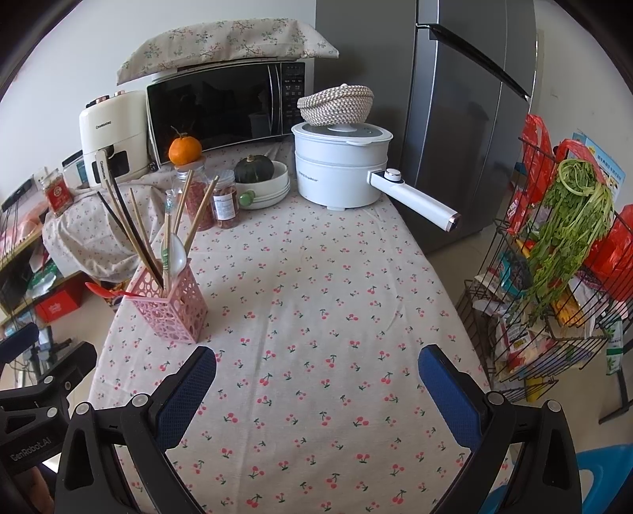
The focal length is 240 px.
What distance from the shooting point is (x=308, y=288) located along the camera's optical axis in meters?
0.39

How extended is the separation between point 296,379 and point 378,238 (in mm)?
327

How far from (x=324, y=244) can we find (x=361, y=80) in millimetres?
575

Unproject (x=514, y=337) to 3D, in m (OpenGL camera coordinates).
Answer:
(0.344, -0.105, -0.317)

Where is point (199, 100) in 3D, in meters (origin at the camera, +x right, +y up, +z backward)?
(-0.308, 0.461, -0.449)

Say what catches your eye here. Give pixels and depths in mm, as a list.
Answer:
- white electric pot [342, 170]: 467 mm

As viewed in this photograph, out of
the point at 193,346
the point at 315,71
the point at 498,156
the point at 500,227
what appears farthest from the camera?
the point at 498,156

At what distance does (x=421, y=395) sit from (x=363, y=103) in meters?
0.55

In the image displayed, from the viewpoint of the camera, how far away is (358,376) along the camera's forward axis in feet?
0.93

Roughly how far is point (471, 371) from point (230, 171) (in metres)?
0.55

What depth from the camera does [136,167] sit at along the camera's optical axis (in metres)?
0.52

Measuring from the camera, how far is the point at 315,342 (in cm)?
31.8

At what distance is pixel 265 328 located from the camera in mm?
331

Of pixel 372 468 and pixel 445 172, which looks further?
pixel 445 172

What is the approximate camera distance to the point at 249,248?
452mm

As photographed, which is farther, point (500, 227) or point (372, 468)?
point (500, 227)

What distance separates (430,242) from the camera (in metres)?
0.85

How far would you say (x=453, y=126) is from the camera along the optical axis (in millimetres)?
503
